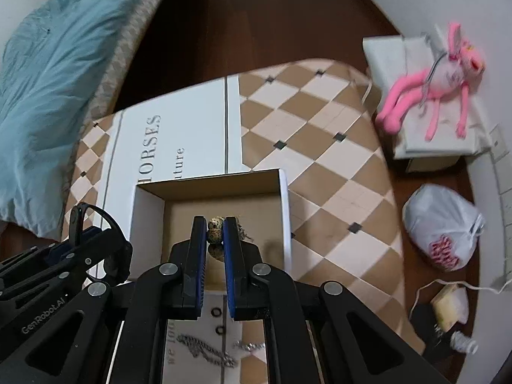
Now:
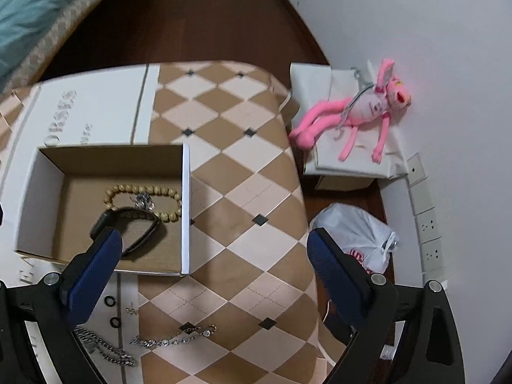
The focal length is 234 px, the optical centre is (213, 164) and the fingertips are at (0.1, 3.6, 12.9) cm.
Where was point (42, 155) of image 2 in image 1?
[141, 190]
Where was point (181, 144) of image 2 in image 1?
[277, 168]
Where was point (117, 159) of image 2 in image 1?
[215, 185]
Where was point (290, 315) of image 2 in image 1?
[379, 315]
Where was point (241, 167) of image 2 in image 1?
[335, 175]
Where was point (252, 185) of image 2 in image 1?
[346, 193]
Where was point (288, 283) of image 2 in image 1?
[378, 288]
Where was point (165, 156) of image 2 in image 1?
[262, 178]
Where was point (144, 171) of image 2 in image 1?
[242, 191]
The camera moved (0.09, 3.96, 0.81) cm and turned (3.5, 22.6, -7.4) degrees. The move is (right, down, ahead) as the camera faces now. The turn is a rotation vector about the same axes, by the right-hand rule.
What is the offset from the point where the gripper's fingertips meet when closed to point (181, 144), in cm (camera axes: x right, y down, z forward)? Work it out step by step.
Same point in image 1: (277, 168)
Lens distortion: small
Corrected for the turn = (277, 168) rotated by (-3.5, -22.6, 7.4) degrees = (181, 184)
Shift in y = 184 - 144 = 40 px
Pixels from centre = 184 - 164 = 20 px
Depth = (focal length * move down - pixels from centre * move ahead) / shift = (234 * 3.96 - 20 * 0.81) / 40 = (926.64 - 16.2) / 40 = 910.44 / 40 = 22.8 cm
Right of the camera = (x - centre x) * depth / focal length = (181 - 213) * 22.8 / 234 = -3.1 cm
Down from the camera = (y - centre y) * depth / focal length = (144 - 164) * 22.8 / 234 = -1.9 cm
From the fingertips = (right, down, depth) - fingertips = (-3.1, -1.9, 22.8) - (0.1, 3.6, 12.9) = (-3.2, -5.5, 9.9) cm
If I closed now, would that point be between the fingertips? no
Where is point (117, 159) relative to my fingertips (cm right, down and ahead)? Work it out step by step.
Same point in image 1: (215, 185)
Lens distortion: small
Corrected for the turn = (215, 185) rotated by (-3.5, -22.6, 7.4) degrees = (114, 196)
Shift in y = 196 - 159 = 37 px
Pixels from centre = 196 - 164 = 32 px
Depth = (focal length * move down - pixels from centre * move ahead) / shift = (234 * 3.96 - 32 * 0.81) / 37 = (926.64 - 25.92) / 37 = 900.72 / 37 = 24.3 cm
Right of the camera: about -10.7 cm
Down from the camera: about -0.5 cm
From the fingertips = (right, down, depth) - fingertips = (-10.7, -0.5, 24.3) - (0.1, 3.6, 12.9) = (-10.8, -4.1, 11.4) cm
If I closed now, would that point be between the fingertips? no
